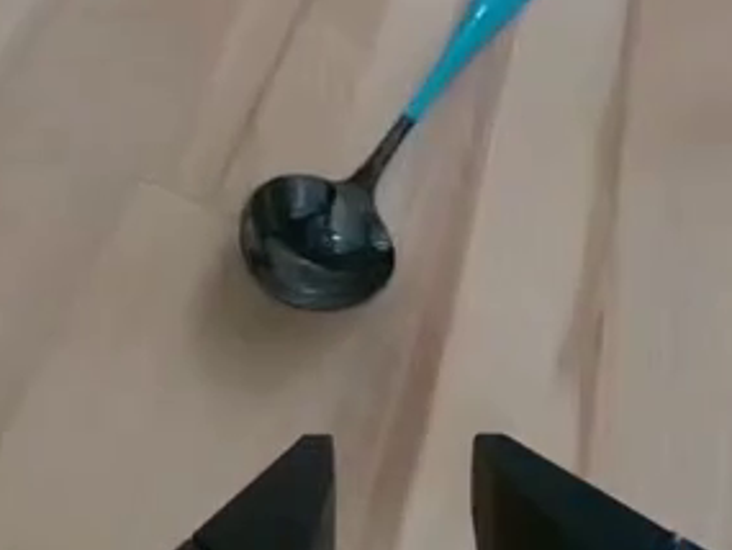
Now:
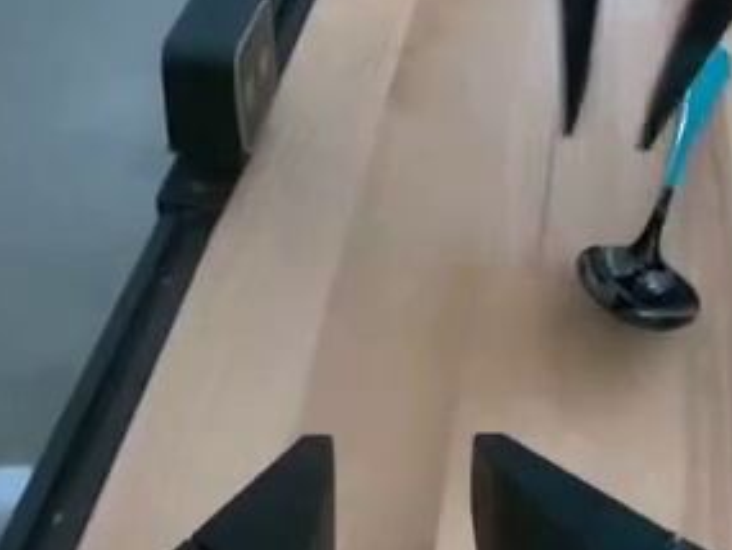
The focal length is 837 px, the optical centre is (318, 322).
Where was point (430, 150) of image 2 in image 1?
[130, 1]
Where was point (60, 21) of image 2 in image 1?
out of view
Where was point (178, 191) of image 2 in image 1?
out of view
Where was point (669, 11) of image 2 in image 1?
out of view
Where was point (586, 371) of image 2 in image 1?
[232, 339]
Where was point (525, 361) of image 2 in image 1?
[157, 314]
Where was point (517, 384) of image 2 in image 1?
[137, 343]
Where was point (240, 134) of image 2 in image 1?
out of view
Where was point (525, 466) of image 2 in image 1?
on the gripper
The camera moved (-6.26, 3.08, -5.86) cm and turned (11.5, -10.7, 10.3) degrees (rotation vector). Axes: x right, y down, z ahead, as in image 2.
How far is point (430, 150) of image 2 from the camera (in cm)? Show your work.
In image 1: (130, 1)
Lens distortion: small
With the camera's turn undone = (130, 1) rotated by (-11.5, 10.7, -10.3) degrees = (259, 210)
Shift in x = 259 - 430 = -171 px
Pixels from centre = 259 - 318 = -59 px
Depth = (focal length · move right - pixels from centre · move ahead) / shift = (837 · (-6.26) - (-59) · (-5.86)) / (-171) = (-5239.62 - 345.74) / (-171) = -5585.36 / (-171) = 32.7 cm
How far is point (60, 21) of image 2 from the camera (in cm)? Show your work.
In image 1: out of view, so can't triangulate
Depth ≈ 168.7 cm
